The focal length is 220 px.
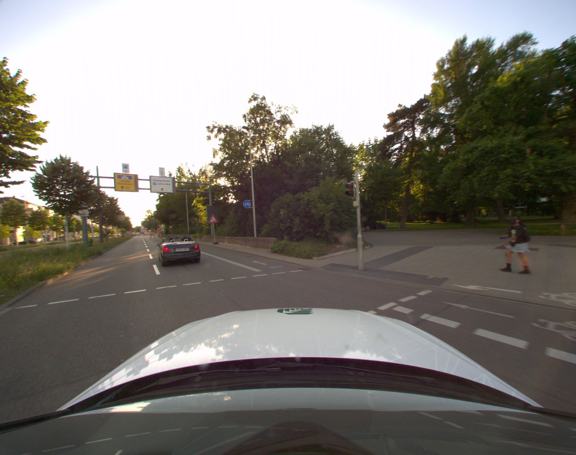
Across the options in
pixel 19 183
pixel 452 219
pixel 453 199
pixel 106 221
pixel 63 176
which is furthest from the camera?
pixel 452 219

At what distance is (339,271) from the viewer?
7794 millimetres

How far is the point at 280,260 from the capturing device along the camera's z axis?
10506 mm

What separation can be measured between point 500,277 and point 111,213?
41415 millimetres

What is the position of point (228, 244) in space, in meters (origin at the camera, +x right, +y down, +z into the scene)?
(-5.70, 1.66, 19.40)

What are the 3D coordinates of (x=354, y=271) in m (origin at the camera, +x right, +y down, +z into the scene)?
(2.19, 1.55, 7.55)

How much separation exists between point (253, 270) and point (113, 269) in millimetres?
6791

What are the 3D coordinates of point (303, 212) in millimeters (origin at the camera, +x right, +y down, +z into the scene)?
(668, -820, 12683)

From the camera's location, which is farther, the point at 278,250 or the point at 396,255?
the point at 278,250

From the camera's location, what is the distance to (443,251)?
394 inches

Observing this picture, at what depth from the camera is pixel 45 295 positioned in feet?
19.6

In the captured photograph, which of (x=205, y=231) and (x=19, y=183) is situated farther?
(x=205, y=231)

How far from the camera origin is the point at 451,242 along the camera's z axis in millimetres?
12914

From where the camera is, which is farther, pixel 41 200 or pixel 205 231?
pixel 205 231

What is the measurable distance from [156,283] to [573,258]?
13.5 metres

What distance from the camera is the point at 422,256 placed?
9155mm

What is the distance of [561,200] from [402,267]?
18.6 metres

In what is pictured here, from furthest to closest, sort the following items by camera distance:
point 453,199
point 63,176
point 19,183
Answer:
point 453,199, point 63,176, point 19,183

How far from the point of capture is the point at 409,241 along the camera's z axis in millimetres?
14969

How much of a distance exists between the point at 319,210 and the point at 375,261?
4733 mm

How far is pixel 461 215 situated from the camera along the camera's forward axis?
5376 centimetres

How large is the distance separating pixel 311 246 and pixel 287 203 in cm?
338

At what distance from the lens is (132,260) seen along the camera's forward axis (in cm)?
1298
